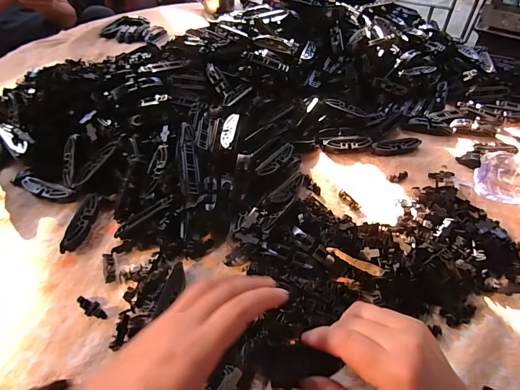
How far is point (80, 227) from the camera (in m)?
0.375
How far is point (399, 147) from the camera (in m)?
0.483
